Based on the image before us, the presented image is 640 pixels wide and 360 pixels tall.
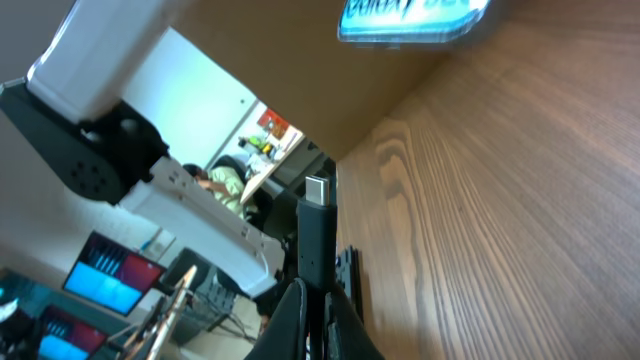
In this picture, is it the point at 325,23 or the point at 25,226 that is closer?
the point at 325,23

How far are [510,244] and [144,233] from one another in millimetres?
3410

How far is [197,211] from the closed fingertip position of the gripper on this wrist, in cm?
28.6

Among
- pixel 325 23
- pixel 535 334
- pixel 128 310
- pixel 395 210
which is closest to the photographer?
pixel 535 334

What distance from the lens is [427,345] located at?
1.209ft

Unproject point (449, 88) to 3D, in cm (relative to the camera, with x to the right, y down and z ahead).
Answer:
(27.9, -19.1, 68.0)

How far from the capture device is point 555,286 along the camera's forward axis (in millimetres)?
298

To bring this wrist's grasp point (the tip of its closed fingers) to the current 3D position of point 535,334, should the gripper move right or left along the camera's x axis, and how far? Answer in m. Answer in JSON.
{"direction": "right", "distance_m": 0.197}

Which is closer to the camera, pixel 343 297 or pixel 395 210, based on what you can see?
pixel 343 297

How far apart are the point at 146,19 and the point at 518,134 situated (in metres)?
0.461

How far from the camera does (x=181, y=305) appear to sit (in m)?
1.514

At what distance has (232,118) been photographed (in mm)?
2732

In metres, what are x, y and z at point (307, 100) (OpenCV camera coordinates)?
(-0.025, -0.207, 0.856)

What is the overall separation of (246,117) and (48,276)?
269.9 cm

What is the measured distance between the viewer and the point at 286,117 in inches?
34.98

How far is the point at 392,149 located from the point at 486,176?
0.288m

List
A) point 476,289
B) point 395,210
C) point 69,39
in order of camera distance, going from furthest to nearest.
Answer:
point 395,210 > point 476,289 > point 69,39

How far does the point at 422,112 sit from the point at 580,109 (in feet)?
1.113

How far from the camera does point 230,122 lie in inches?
108.25

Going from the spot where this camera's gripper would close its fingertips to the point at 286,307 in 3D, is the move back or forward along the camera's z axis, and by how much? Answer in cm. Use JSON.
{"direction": "back", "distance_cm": 1.9}

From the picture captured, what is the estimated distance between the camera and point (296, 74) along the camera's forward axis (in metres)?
0.820

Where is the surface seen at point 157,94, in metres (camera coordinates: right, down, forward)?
(-1.305, -0.693, 2.642)

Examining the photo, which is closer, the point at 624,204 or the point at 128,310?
the point at 624,204

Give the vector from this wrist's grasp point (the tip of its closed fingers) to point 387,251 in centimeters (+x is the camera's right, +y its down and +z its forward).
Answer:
(11.5, 8.3, 43.4)

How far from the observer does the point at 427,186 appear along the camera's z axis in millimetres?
543

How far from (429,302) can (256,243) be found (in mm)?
227

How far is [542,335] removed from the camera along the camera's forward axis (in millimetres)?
284
